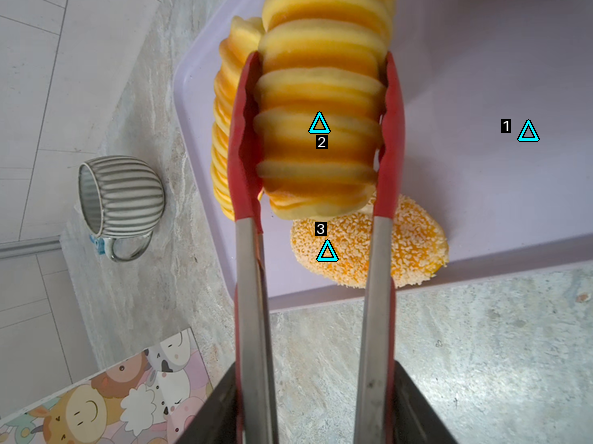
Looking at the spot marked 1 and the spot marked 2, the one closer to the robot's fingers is the spot marked 2.
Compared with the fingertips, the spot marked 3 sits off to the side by 1.0 cm right.
